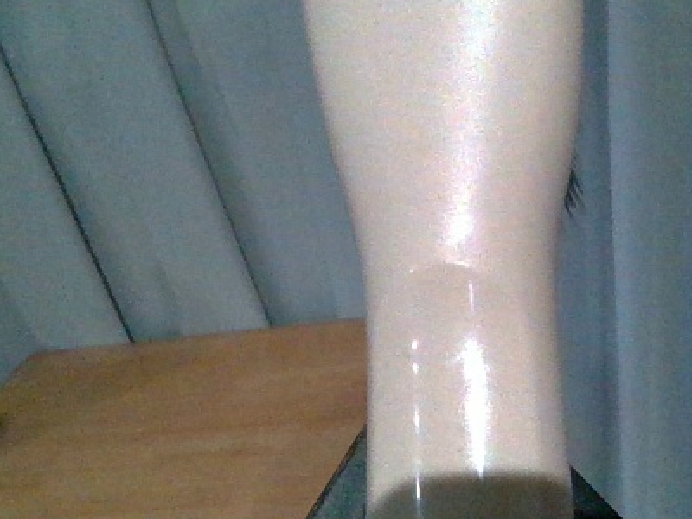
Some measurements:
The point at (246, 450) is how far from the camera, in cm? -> 62.6 centimetres
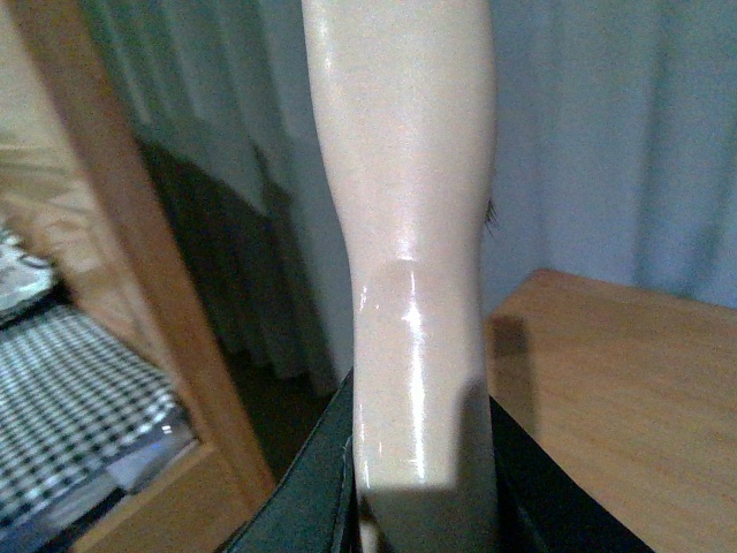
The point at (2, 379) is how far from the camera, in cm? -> 73.2 centimetres
